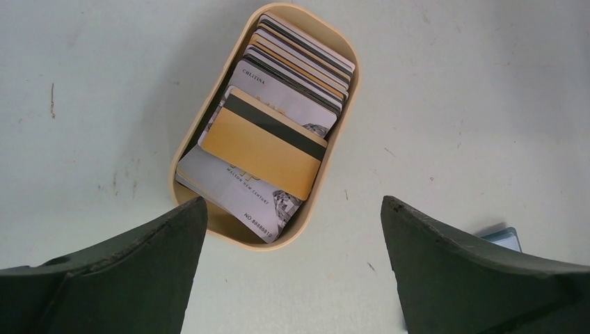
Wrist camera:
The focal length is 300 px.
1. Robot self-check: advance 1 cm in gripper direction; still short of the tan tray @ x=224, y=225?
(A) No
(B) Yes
B
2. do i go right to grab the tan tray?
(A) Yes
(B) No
B
